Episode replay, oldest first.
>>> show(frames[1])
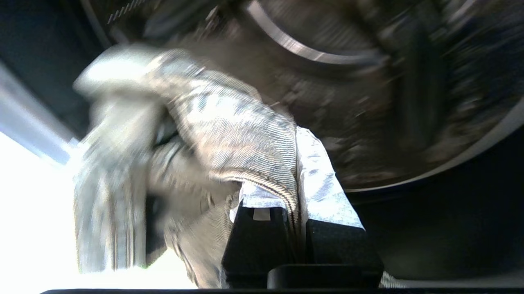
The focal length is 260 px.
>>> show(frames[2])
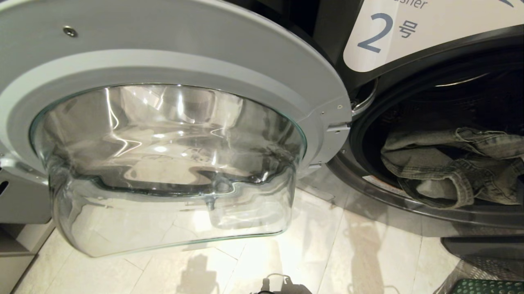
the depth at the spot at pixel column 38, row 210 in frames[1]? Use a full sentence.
From the lens, the spot at pixel column 38, row 210 in frames[1] is about 562 millimeters away.
